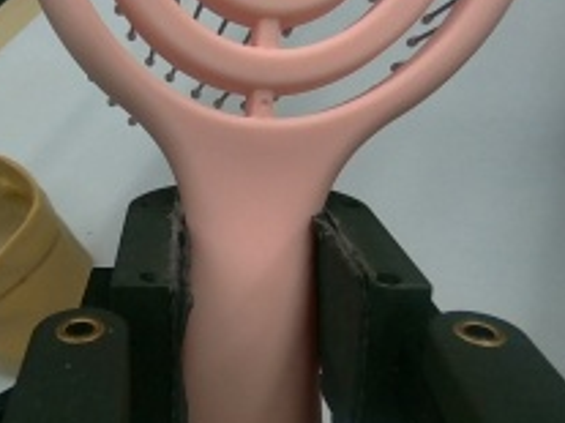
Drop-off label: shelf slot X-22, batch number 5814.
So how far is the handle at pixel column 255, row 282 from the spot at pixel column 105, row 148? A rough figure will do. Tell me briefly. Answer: roughly 30 centimeters
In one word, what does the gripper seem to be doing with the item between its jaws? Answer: Grasping
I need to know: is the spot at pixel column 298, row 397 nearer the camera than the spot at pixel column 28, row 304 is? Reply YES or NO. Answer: YES
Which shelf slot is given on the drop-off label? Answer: Slot X-22
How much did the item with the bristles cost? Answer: The photo can't show what it cost, so I can't tell.
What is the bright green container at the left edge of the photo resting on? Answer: The container at the left edge is yellowish-brown, not bright green, and it appears to rest on a pale surface.
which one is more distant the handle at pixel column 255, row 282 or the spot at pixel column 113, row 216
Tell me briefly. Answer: The spot at pixel column 113, row 216 is further away.
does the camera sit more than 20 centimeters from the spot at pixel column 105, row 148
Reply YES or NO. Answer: YES
